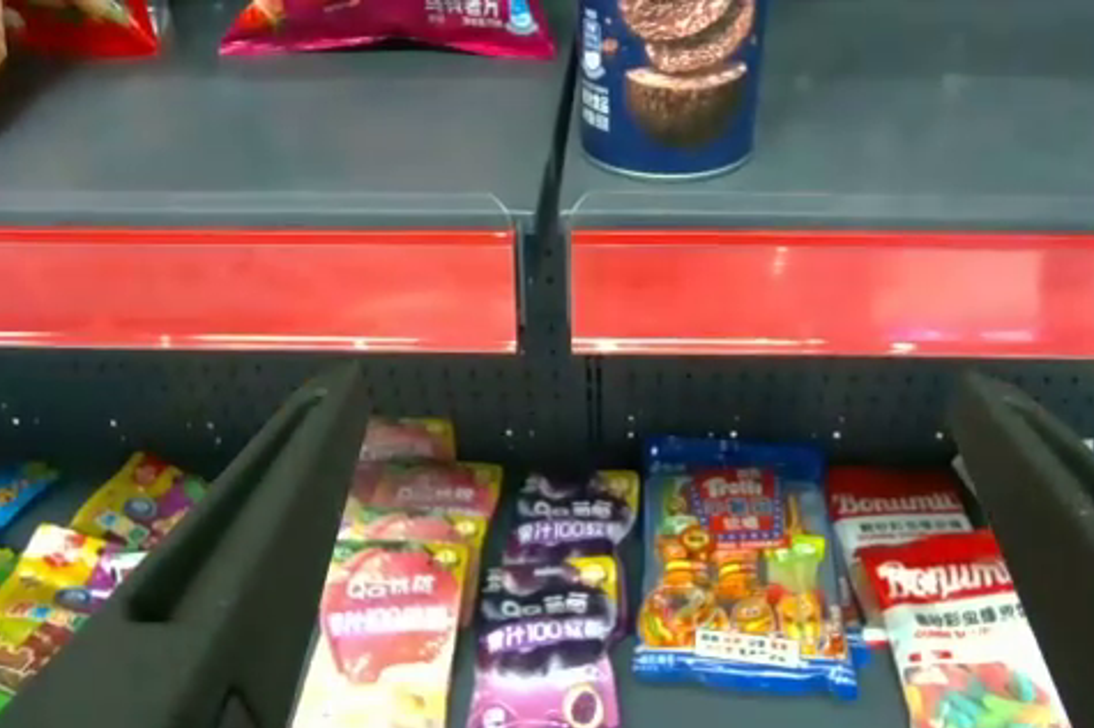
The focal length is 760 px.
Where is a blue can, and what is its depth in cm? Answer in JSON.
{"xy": [671, 49], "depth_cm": 23.7}
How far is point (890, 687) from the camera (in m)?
0.556
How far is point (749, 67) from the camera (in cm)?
24.9
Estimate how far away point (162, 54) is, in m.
0.386
